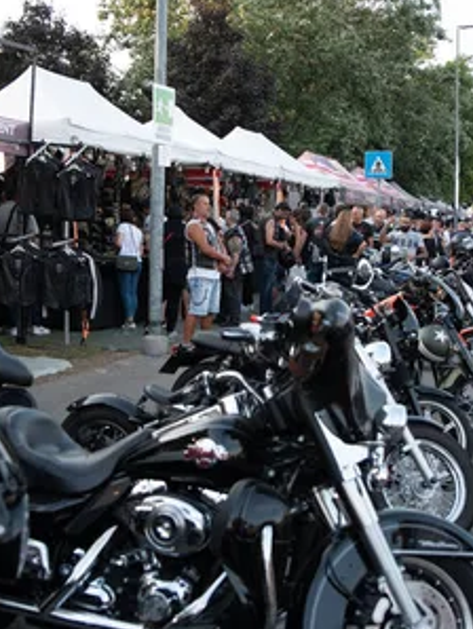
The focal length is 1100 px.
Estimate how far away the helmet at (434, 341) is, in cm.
678.9
